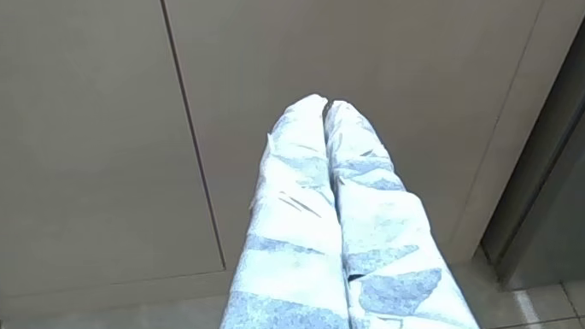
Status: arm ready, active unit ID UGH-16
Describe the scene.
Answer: Two gripper fingers wrapped in worn, whitish and blue-grey material reach up from the bottom of the view. Behind them are smooth beige-grey panels with thin dark seams, which look like closed cabinet doors. A tiled floor shows along the bottom and at the lower right.
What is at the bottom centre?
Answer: It is a pair of gripper fingers wrapped in torn white and blue-grey material.
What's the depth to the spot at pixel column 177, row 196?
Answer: From where the picture was taken, the spot at pixel column 177, row 196 is about 93.7 cm away.
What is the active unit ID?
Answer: UGH-16
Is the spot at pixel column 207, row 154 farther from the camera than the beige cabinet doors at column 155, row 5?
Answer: Yes.
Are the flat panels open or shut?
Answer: They look shut.
